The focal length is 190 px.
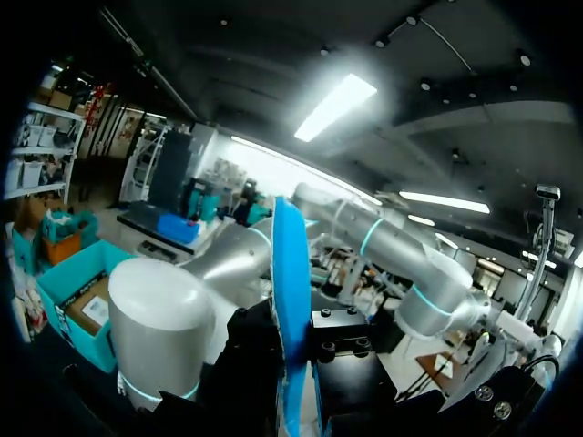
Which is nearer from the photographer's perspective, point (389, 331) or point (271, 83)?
point (389, 331)

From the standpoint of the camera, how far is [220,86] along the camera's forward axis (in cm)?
303.9

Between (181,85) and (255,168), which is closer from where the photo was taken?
(181,85)

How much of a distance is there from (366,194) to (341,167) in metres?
1.062

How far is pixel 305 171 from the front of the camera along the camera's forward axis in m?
4.950

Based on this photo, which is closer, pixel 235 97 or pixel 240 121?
pixel 235 97

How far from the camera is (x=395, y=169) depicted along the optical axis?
3.840 m

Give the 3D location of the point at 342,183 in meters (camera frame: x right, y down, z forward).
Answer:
(1.260, -1.112, 5.114)

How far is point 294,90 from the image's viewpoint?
2666 millimetres

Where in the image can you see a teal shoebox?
(55, 282)

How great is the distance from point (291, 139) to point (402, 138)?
114.35 inches

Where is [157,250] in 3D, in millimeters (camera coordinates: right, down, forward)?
(-1368, 263, 1511)

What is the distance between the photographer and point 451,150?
236.6cm

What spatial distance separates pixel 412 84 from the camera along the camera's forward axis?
1526mm

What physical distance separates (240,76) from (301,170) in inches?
112.91

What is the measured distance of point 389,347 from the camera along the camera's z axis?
1821 millimetres

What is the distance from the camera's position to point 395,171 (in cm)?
392.8

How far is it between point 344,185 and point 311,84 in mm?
3183
